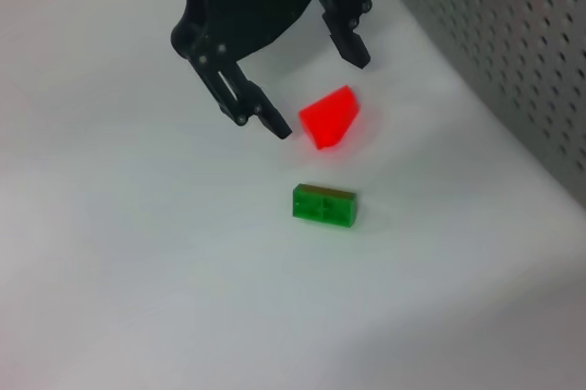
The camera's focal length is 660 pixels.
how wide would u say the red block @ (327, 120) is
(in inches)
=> ~0.9 inches
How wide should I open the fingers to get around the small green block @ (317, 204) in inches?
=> ~0.7 inches
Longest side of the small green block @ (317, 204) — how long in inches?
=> ~1.3 inches
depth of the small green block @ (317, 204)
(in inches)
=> ~13.2 inches
